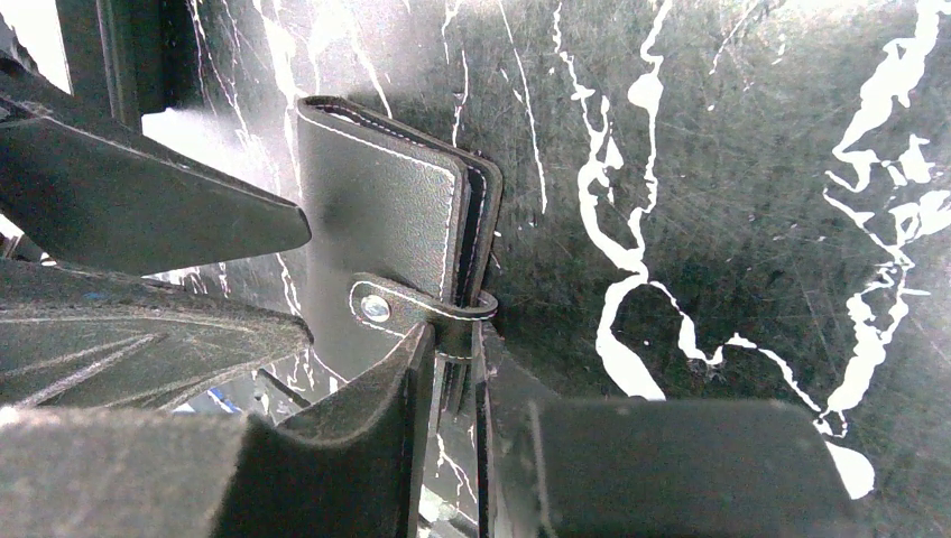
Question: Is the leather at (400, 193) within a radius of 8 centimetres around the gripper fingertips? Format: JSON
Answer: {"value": true}

